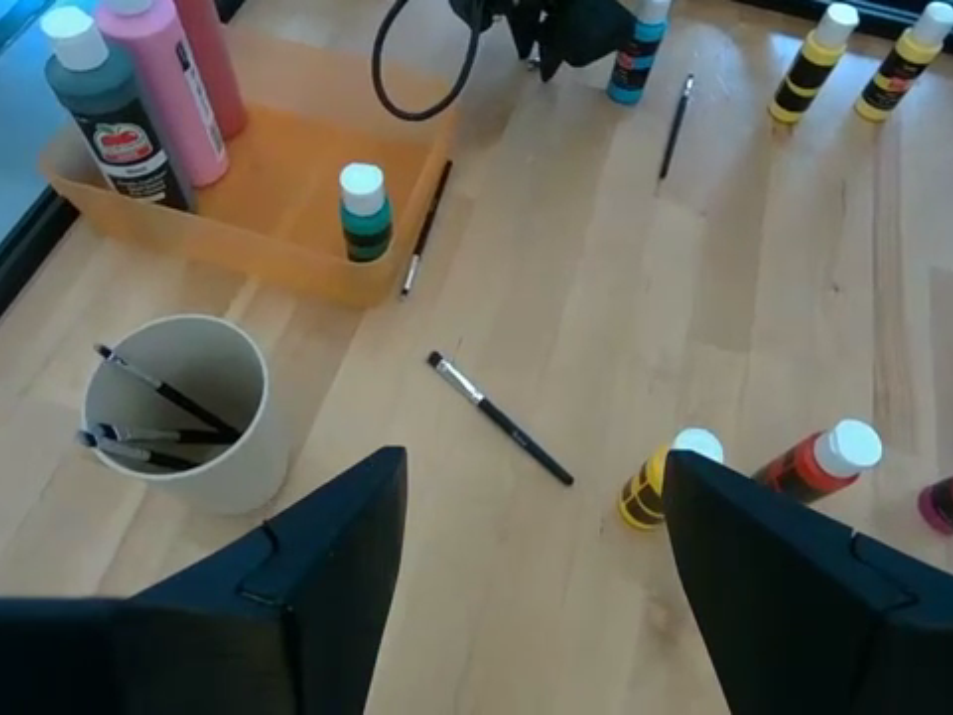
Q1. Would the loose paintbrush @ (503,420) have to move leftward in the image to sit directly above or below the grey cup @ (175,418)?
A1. Yes

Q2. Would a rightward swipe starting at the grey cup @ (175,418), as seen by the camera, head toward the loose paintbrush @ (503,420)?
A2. Yes

